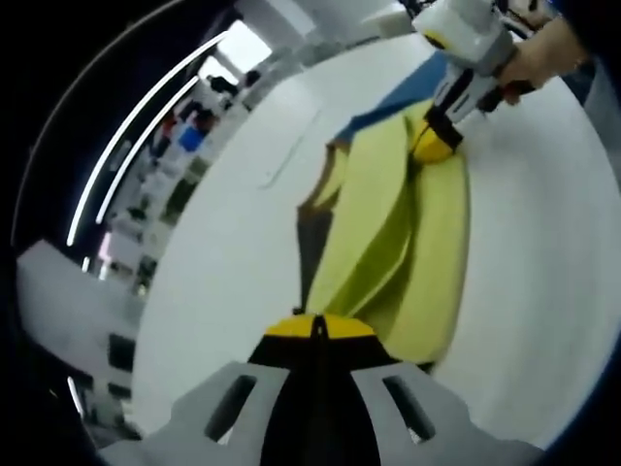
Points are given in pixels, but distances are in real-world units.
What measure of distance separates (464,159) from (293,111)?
49.9 cm

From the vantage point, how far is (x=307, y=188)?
11.99 inches

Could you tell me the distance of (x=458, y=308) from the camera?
122 millimetres

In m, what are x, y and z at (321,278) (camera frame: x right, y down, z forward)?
(0.004, 0.048, 0.192)

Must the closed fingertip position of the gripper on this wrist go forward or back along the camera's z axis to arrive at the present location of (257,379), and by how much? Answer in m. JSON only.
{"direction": "back", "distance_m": 0.073}

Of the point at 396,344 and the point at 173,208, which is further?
the point at 173,208

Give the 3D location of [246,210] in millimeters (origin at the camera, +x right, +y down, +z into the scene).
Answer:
(-137, -34, 384)

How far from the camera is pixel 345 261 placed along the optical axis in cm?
18.2

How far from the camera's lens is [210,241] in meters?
0.428

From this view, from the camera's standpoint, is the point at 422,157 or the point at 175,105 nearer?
the point at 422,157

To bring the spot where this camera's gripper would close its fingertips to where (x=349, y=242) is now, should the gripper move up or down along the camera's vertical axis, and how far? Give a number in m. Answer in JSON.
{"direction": "up", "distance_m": 0.037}

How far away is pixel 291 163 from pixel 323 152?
7.3 cm

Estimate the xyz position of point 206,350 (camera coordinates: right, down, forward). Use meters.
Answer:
(-0.188, 0.208, 0.266)

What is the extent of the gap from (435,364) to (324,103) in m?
0.524

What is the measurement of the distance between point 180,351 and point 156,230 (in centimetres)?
187.4

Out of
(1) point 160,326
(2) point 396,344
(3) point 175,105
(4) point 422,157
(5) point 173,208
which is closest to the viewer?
(2) point 396,344

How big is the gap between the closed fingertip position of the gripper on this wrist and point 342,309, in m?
0.054

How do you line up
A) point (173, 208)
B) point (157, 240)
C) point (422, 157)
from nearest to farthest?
point (422, 157)
point (157, 240)
point (173, 208)

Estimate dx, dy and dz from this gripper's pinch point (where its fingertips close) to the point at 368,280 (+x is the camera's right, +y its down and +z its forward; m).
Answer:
(0.046, -0.005, 0.046)

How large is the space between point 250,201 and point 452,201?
13.68 inches

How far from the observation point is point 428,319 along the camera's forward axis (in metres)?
0.130

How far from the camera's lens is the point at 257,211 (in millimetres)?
359

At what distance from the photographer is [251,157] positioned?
0.518 m

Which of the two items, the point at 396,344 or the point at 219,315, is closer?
the point at 396,344

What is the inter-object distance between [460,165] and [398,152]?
71mm

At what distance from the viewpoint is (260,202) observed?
1.204ft

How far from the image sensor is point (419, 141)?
0.184m
